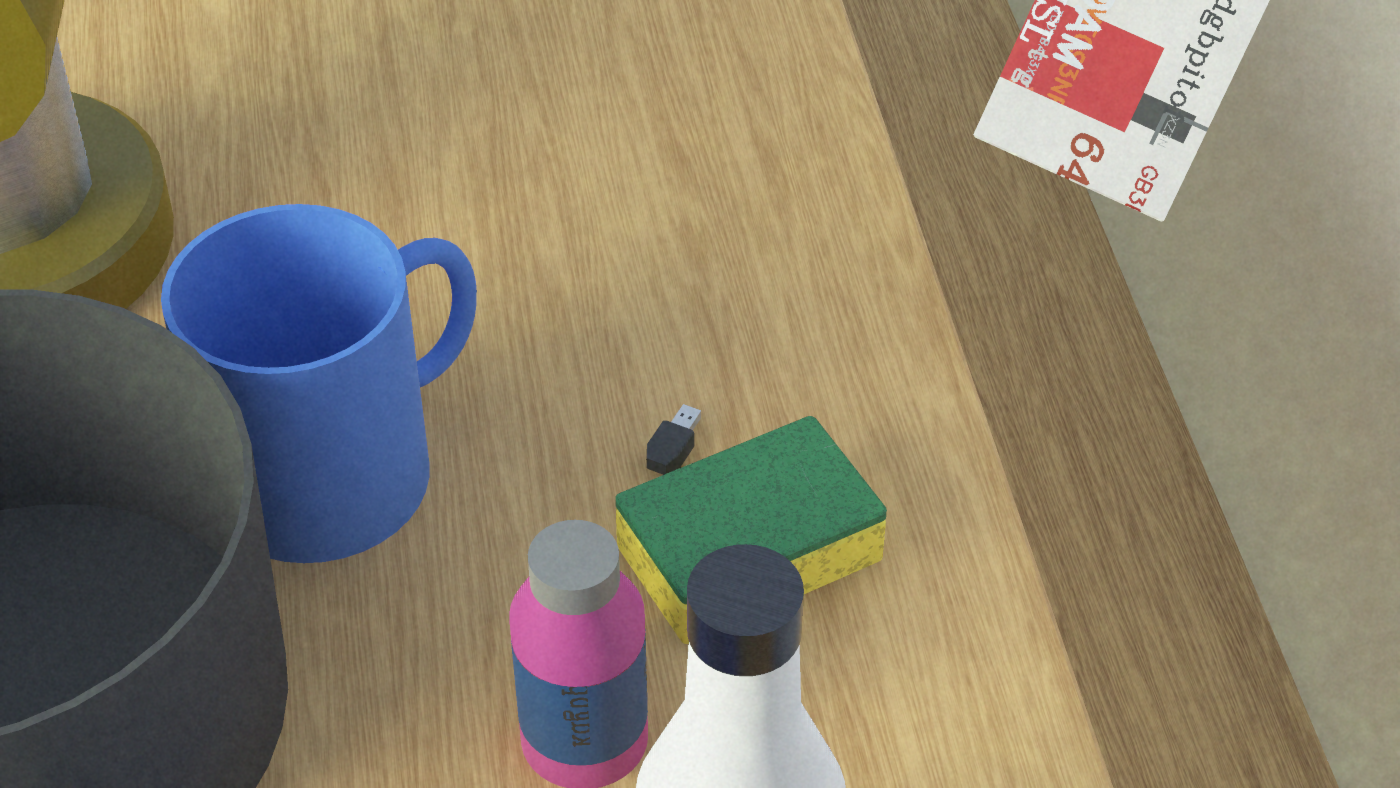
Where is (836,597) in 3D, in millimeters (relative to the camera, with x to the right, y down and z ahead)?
(52, 77, 903)

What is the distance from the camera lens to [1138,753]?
1589mm

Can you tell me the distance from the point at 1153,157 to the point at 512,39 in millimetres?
343

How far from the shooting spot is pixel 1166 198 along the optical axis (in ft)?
3.053

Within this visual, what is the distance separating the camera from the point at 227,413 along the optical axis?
82.0 centimetres

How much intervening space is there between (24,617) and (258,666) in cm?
12.5

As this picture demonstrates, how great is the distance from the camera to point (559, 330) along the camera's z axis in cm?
100.0

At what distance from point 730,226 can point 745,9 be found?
0.504ft

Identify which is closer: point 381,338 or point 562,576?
point 562,576

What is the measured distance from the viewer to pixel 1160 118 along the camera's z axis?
3.040 feet

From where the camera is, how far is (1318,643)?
5.168 feet

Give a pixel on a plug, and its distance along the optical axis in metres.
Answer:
[672, 441], 0.943 metres

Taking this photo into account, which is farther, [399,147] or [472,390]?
[399,147]

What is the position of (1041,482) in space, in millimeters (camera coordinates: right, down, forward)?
(251, 65, 1753)

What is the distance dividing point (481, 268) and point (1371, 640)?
0.717 metres

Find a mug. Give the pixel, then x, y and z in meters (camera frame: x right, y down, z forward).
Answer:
(341,405), at (-0.129, 0.004, 0.858)

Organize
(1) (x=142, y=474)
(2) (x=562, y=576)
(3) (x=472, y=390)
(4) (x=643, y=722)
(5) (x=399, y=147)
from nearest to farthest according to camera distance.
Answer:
1. (2) (x=562, y=576)
2. (4) (x=643, y=722)
3. (1) (x=142, y=474)
4. (3) (x=472, y=390)
5. (5) (x=399, y=147)

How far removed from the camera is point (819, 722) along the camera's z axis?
86.3cm

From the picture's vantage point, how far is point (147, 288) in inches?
40.04
